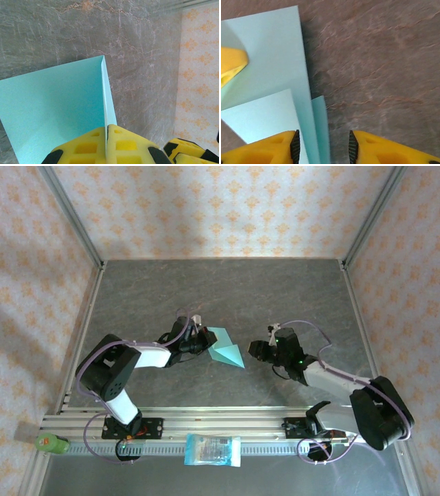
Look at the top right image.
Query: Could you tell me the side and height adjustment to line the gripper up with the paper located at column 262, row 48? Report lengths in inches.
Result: 2.4 inches to the left / 0.2 inches up
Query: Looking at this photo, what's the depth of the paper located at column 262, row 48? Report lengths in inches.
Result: Approximately 7.5 inches
